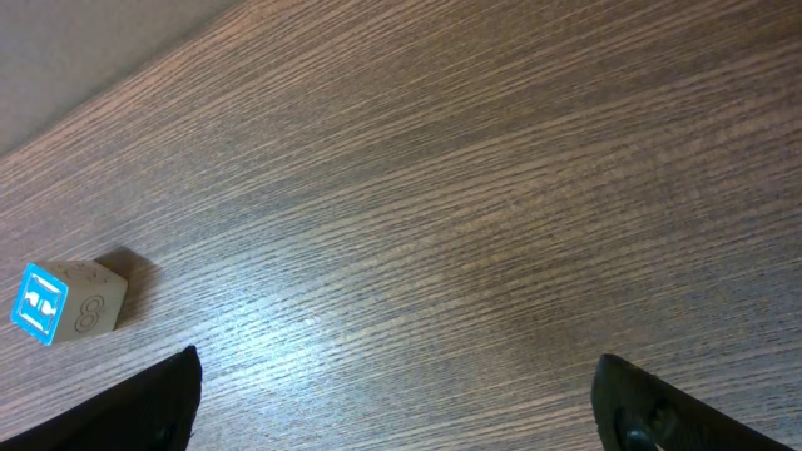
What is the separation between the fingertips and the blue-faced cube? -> 0.166 meters.
